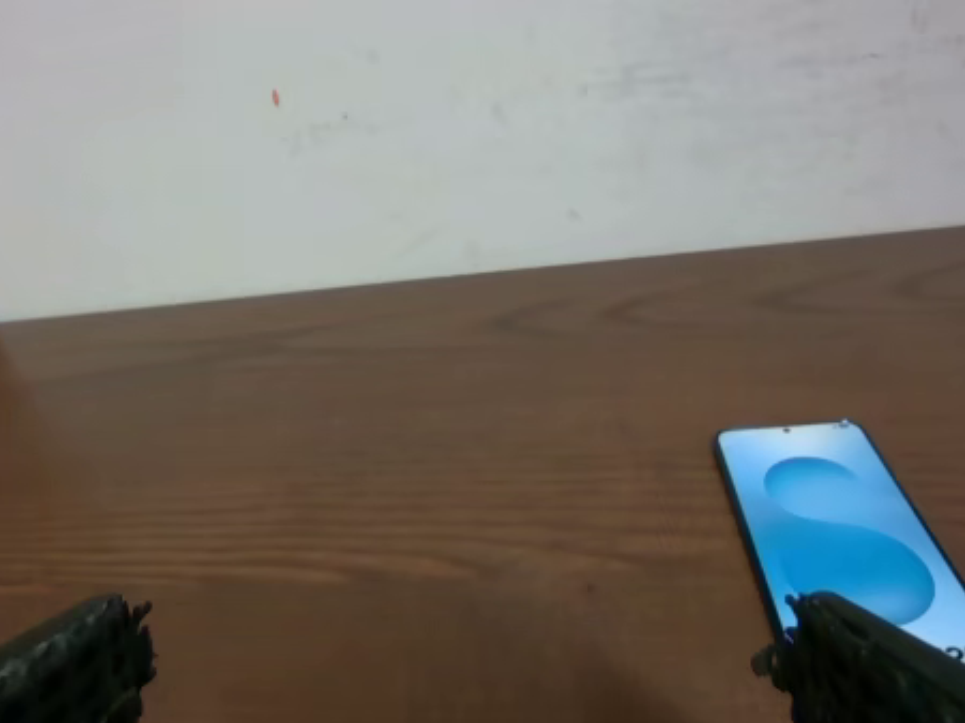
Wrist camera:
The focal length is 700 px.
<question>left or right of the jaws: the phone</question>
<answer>Right.</answer>
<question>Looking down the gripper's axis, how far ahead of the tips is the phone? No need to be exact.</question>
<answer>About 17 cm.</answer>
